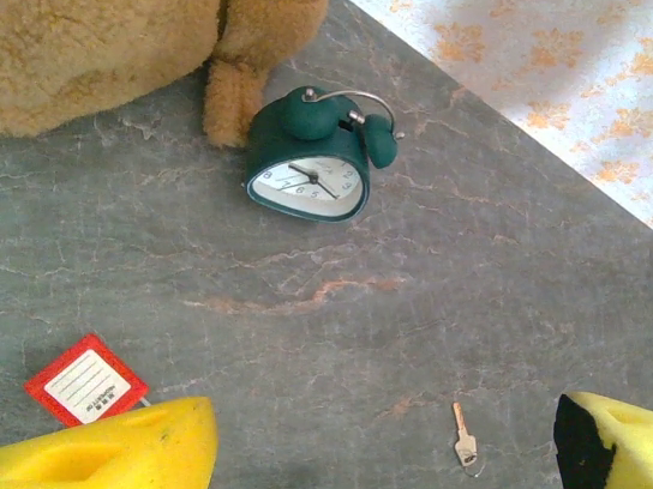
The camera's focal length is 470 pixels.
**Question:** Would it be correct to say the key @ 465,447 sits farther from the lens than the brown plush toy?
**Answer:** Yes

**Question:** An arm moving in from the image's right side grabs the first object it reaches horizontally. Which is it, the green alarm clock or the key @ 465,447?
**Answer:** The key

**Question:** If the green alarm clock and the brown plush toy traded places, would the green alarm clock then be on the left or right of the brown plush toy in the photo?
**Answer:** Left

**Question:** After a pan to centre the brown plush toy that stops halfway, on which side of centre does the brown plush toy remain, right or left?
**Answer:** Left

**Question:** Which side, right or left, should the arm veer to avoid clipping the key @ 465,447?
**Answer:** Left

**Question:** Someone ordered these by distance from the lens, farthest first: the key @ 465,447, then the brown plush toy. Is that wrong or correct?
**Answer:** Correct

